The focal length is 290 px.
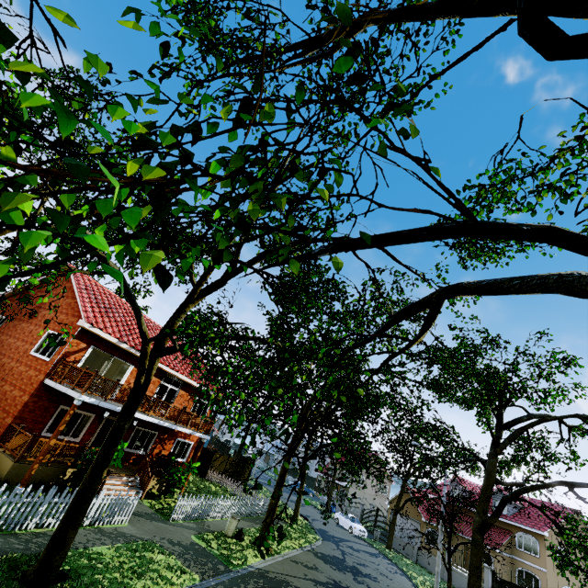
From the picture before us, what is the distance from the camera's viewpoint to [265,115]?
2.09 m

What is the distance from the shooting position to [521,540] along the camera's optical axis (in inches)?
1199

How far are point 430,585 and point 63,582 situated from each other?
2583 centimetres

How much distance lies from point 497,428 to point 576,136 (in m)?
14.9

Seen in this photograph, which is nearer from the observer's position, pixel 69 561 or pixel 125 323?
pixel 69 561

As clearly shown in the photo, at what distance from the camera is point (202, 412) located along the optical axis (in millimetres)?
24578

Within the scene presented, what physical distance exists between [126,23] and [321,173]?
4.94ft

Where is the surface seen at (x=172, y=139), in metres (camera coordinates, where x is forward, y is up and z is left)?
(1.46, 0.77, 0.60)

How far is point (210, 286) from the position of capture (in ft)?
35.9

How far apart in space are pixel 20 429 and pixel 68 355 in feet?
11.4

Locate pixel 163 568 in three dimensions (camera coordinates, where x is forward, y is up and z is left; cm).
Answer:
(1021, -952, 455)

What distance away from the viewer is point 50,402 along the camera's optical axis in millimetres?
14188

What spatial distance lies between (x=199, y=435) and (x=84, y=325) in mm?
9841

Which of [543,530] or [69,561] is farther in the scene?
[543,530]

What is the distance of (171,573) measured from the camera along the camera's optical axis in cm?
1016

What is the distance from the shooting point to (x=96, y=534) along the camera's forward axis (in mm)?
10648

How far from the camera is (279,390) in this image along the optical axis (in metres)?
4.48

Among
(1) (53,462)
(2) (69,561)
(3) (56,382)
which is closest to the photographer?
(2) (69,561)

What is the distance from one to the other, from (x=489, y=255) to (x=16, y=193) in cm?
1268

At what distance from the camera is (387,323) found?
530 centimetres

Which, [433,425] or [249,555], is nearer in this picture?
[249,555]

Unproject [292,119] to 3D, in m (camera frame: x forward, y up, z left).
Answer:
(2.16, 1.28, 0.01)

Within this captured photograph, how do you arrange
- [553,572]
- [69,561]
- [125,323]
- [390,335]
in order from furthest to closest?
[553,572]
[125,323]
[69,561]
[390,335]
